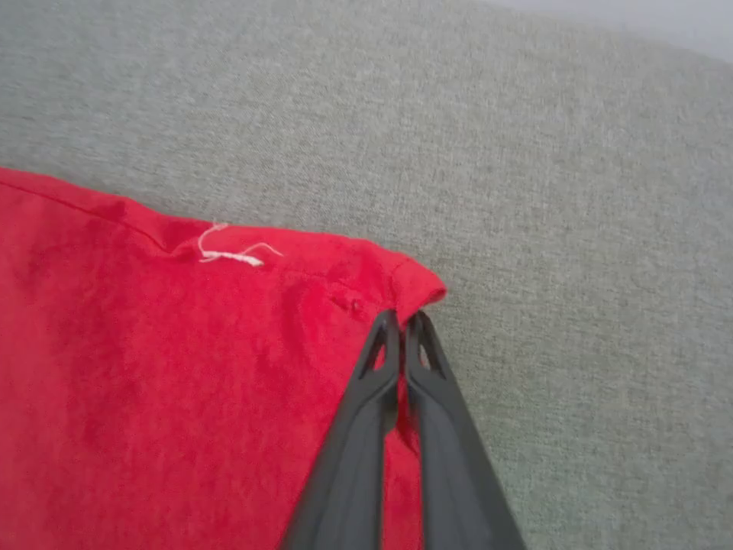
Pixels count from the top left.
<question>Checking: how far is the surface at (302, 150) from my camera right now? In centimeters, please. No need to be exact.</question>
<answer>Looks like 17 cm.</answer>
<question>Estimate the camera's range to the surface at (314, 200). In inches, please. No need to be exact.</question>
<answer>6 in from the camera.</answer>
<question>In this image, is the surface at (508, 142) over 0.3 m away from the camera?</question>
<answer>No.</answer>
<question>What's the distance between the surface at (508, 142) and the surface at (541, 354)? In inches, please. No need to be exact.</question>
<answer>Best guess: 4 in.</answer>
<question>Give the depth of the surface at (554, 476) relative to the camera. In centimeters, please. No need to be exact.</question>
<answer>Estimated at 13 cm.</answer>
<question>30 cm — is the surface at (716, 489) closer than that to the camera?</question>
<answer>Yes.</answer>
